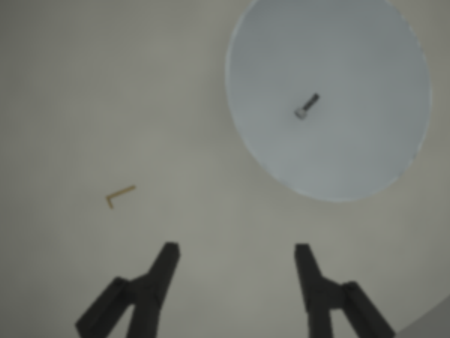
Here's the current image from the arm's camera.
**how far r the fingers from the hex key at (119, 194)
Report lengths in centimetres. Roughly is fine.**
Around 14 cm to the hex key at (119, 194).

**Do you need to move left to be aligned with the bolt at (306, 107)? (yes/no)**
No

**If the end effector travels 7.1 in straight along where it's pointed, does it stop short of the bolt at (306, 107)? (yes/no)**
No

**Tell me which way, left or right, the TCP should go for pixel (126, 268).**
Left, I think.

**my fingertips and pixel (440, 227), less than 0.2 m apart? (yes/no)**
No

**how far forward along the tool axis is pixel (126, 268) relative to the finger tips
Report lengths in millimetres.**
66 mm more.

